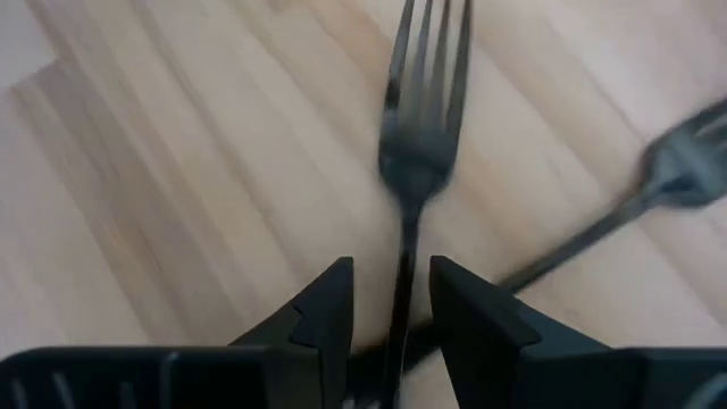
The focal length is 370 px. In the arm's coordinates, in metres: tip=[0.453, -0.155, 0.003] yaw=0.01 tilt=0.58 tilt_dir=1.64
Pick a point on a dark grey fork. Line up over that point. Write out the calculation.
Dark grey fork: at (416, 135)
Going straight down, the gripper lands at: (395, 270)
Gap right in the image ≈ 0.007 m
Gap up in the image ≈ 0.043 m
Image right, in the arm's axes = (cos(yaw), sin(yaw)) = (cos(0.01), sin(0.01)) = (1.000, 0.010)
Image up, in the arm's axes = (-sin(yaw), cos(yaw)) = (-0.010, 1.000)
Move = gap right * image right + gap up * image up = 0.007 * (1.000, 0.010) + 0.043 * (-0.010, 1.000) = (0.007, 0.043) m
New position = tip + move = (0.453, -0.155) + (0.007, 0.043) = (0.460, -0.112) m
Length of the move = sqrt(0.007^2 + 0.043^2) = 0.044 m
Already lined up (within 0.02 m)? 0.044 >= 0.02, so no
